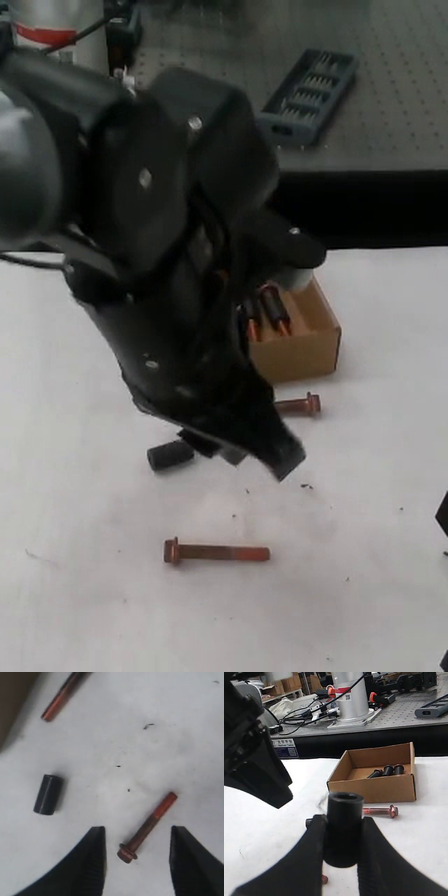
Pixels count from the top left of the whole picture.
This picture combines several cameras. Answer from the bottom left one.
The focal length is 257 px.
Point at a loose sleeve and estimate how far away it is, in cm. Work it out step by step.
Pixel: (48, 794)
Edges: (42, 814), (55, 775)
Size in pixels = √((55 - 42)² + (814 - 775)²) = 41 px
Actual size ≈ 3.4 cm
Distance from the camera = focal length · actual size / size in pixels = 257 · 3.4 / 41 = 21.3 cm
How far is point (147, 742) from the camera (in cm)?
23.1
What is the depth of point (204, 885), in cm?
7.1
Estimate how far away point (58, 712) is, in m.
0.23
